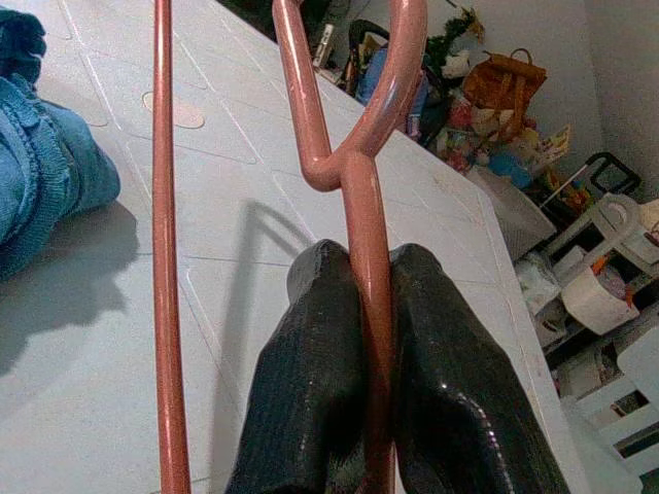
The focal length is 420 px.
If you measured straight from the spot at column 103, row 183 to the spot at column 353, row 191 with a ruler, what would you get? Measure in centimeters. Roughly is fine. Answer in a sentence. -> Taking depth into account, the spot at column 103, row 183 and the spot at column 353, row 191 are 14 cm apart.
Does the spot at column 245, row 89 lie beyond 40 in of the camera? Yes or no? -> No.
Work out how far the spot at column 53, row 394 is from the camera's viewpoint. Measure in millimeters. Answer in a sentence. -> The spot at column 53, row 394 is at a depth of 150 mm.
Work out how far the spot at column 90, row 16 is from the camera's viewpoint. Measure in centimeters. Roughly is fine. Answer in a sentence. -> The spot at column 90, row 16 appears at a camera distance of 39 cm.
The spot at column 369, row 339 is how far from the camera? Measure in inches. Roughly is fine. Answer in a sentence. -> The camera is separated from the spot at column 369, row 339 by 3 in.
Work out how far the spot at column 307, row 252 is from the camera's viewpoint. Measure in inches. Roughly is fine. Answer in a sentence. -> The distance from the camera to the spot at column 307, row 252 is 4 in.
